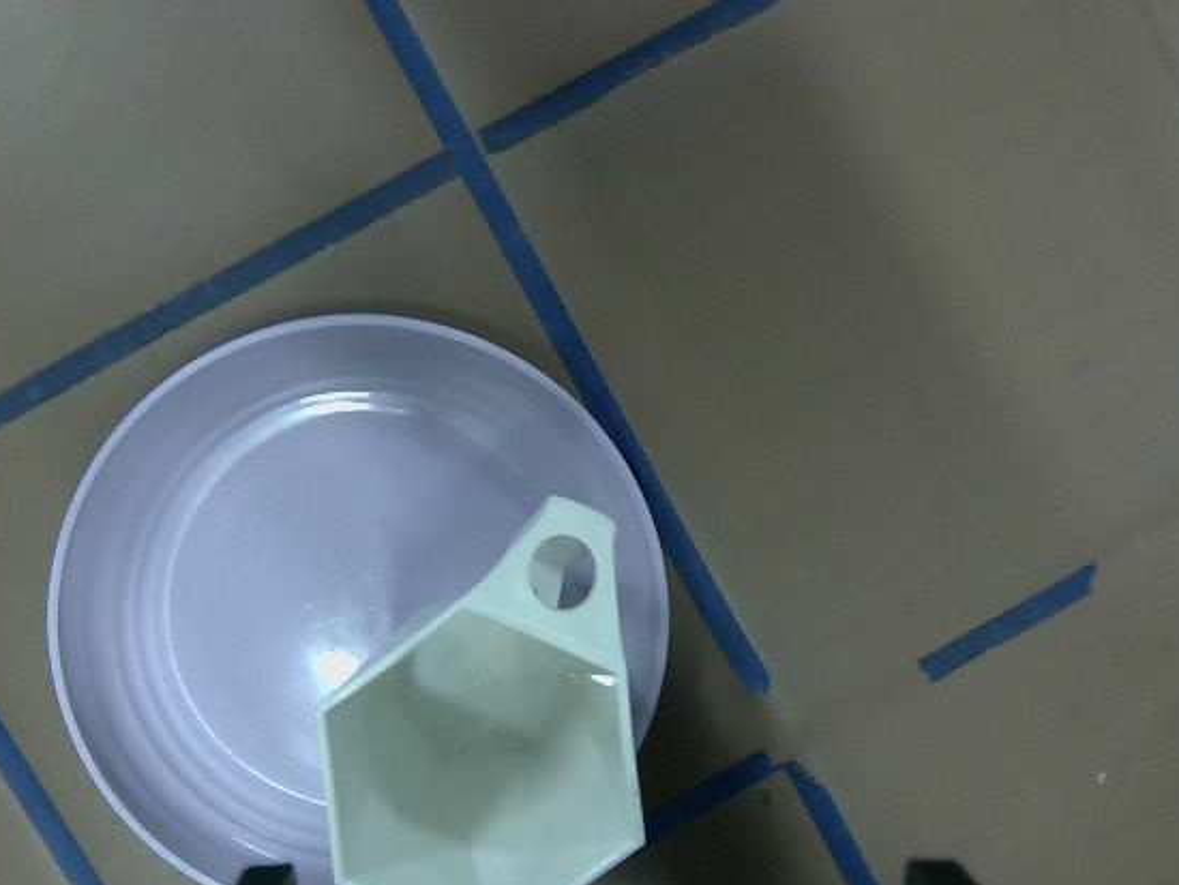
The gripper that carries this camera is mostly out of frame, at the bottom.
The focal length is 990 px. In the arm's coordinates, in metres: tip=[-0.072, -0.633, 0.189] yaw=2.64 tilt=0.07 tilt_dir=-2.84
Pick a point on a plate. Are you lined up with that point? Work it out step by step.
Plate: pixel (324, 476)
Going straight down, the gripper lands at: (540, 652)
Error right in the image ≈ -0.073 m
Error up in the image ≈ 0.063 m
Image right, in the arm's axes = (cos(yaw), sin(yaw)) = (cos(2.64), sin(2.64)) = (-0.877, 0.481)
Image up, in the arm's axes = (-sin(yaw), cos(yaw)) = (-0.481, -0.877)
Move = error right × image right + error up × image up = -0.073 × (-0.877, 0.481) + 0.063 × (-0.481, -0.877) = (0.034, -0.090) m
Goal = tip + move = (-0.072, -0.633) + (0.034, -0.090) = (-0.038, -0.723) m
Length of the move = √(0.034² + (-0.090)²) = 0.096 m
Lined up (within 0.02 m)? 0.096 ≥ 0.02, so no
